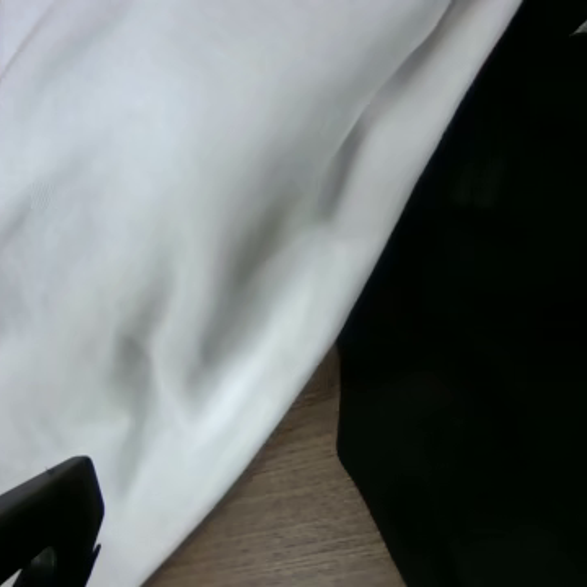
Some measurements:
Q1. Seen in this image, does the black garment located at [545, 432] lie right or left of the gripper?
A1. right

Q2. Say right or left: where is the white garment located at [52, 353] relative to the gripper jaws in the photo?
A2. left

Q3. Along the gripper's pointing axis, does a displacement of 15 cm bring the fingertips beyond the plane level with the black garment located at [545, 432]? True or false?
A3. true

